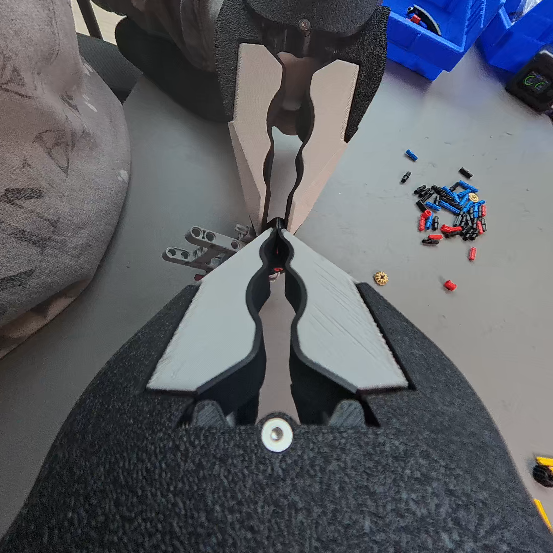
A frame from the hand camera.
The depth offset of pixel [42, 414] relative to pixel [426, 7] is -12.3 inches.
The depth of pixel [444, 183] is 12.4 inches.
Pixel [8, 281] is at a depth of 5.4 inches.
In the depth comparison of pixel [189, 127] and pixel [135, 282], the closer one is pixel [135, 282].
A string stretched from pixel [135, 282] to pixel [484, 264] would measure 13.0 inches.
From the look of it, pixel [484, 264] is 11.1 inches from the camera.
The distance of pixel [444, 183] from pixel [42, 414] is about 16.3 inches.
